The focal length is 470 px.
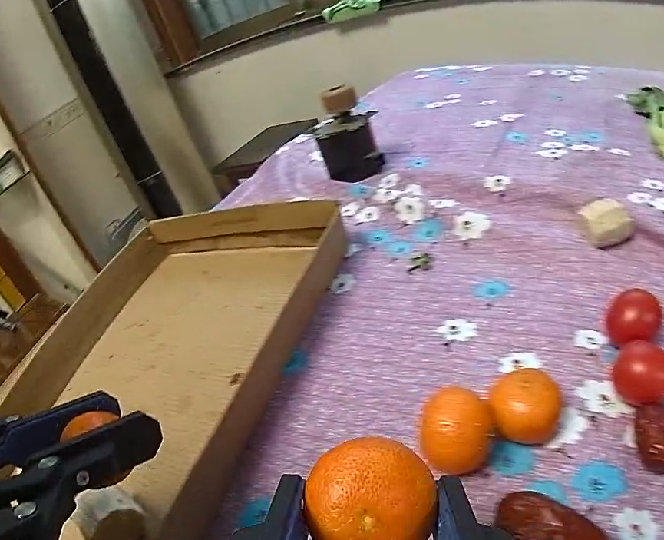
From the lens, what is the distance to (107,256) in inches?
82.81

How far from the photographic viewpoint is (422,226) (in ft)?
1.142

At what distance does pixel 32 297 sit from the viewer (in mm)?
1800

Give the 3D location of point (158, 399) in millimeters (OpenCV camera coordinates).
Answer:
(-113, 79, 282)

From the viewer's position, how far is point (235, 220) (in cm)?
39.2

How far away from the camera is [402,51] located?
1.406m

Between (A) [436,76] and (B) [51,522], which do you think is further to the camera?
(A) [436,76]

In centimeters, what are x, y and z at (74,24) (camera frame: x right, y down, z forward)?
(-100.9, -102.0, 148.9)

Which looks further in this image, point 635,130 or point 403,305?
point 635,130

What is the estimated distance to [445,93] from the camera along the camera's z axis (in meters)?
0.629

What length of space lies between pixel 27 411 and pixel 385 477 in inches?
12.71

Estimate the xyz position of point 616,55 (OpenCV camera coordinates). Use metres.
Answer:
(0.735, -0.626, 1.022)

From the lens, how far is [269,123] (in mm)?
1908

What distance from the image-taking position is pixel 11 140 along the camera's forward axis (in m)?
1.590

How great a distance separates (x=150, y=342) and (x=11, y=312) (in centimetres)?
193.0

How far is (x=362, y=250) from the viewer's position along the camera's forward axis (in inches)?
14.01

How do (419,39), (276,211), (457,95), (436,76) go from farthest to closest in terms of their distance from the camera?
(419,39), (436,76), (457,95), (276,211)

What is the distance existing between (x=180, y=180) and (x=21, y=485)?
200.3 centimetres

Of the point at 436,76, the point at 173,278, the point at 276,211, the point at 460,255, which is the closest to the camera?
the point at 460,255

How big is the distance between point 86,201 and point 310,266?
2078 mm

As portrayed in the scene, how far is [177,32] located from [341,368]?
6.988 ft

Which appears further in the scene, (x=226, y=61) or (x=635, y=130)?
(x=226, y=61)

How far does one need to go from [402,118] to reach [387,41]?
1.004 meters
